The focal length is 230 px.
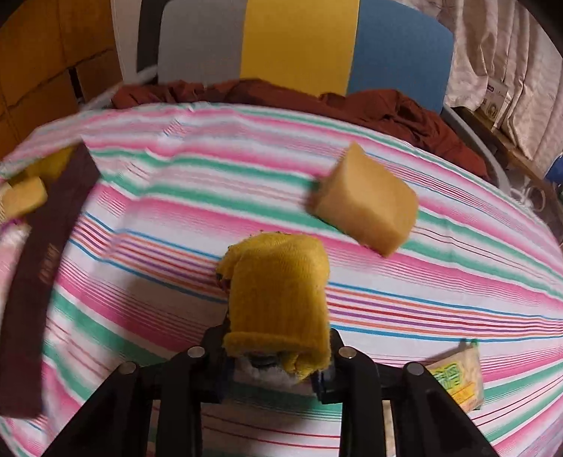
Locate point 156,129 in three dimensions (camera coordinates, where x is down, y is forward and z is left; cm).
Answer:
(-14.0, 26.4, 16.8)

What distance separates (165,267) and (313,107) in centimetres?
30.7

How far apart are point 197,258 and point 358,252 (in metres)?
0.119

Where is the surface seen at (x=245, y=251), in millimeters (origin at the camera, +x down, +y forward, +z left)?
(10, 95, 15)

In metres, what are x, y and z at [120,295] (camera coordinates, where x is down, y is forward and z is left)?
(0.044, 0.127, 0.111)

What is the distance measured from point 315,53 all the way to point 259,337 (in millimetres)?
836

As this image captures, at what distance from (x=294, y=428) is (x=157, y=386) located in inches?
3.27

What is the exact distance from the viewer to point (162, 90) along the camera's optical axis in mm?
413

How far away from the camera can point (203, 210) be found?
7.13 inches

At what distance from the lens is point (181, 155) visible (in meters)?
0.230

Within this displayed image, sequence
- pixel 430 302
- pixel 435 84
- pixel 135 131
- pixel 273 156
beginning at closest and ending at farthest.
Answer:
pixel 430 302 < pixel 273 156 < pixel 135 131 < pixel 435 84

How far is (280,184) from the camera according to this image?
0.683 ft

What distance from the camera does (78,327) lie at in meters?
0.105

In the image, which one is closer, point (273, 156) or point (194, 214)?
point (194, 214)

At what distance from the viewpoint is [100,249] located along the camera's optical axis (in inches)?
6.10

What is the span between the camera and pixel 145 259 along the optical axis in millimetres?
148

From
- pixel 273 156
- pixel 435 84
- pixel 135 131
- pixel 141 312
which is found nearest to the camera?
pixel 141 312

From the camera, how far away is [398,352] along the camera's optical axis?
12.5cm

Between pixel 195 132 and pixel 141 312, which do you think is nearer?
pixel 141 312

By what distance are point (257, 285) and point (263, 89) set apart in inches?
13.28

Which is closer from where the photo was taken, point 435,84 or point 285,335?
point 285,335

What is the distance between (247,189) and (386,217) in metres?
0.118

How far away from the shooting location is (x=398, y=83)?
616 millimetres
